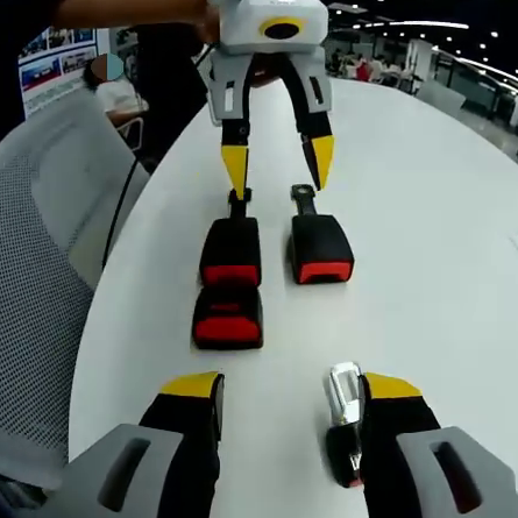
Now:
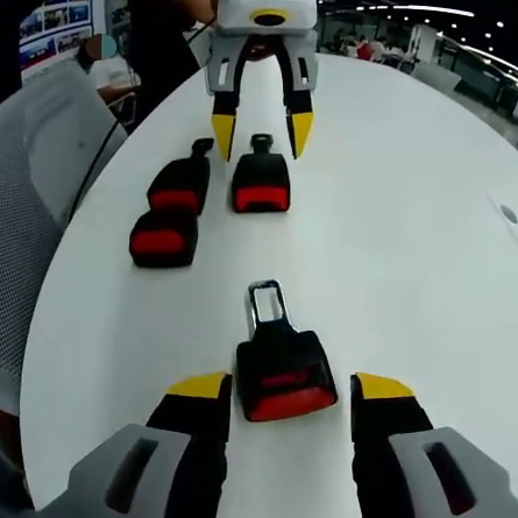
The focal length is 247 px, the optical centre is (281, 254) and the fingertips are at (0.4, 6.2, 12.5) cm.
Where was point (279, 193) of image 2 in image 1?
[344, 266]
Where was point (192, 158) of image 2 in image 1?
[235, 218]
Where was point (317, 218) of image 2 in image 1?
[366, 275]
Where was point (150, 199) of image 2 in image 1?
[203, 273]
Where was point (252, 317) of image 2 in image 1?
[334, 401]
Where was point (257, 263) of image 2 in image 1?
[328, 339]
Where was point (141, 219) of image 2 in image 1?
[200, 299]
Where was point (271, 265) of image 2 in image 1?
[342, 341]
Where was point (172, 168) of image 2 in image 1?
[218, 231]
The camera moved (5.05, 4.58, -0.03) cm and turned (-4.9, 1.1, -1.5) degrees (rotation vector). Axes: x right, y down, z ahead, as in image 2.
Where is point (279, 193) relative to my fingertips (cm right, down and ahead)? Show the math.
Same point in image 1: (344, 266)
Lens distortion: small
Corrected for the turn = (344, 266) rotated by (4.9, -1.1, 1.5) degrees = (339, 246)
Shift in x = 339 - 279 = 60 px
Pixels from centre = 339 - 281 = 58 px
Depth = (focal length * move right - pixels from centre * move ahead) / shift = (247 * 5.05 - 58 * (-0.03)) / 60 = (1247.35 - (-1.74)) / 60 = 1249.09 / 60 = 20.8 cm
Right of the camera = (x - centre x) * depth / focal length = (279 - 281) * 20.8 / 247 = -0.2 cm
Down from the camera = (y - centre y) * depth / focal length = (193 - 254) * 20.8 / 247 = -5.1 cm
From the fingertips = (right, down, depth) - fingertips = (-0.2, -5.1, 20.8) - (0.4, 6.2, 12.5) = (-0.6, -11.3, 8.3) cm
Between the fingers? no
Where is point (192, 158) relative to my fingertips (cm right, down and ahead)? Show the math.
Same point in image 1: (235, 218)
Lens distortion: too large to triangulate
Depth ≈ 23.6 cm
Right of the camera ≈ -9.4 cm
Down from the camera ≈ -10.2 cm
From the fingertips = (right, down, depth) - fingertips = (-9.4, -10.2, 23.6) - (0.4, 6.2, 12.5) = (-9.8, -16.4, 11.1) cm
Between the fingers? no
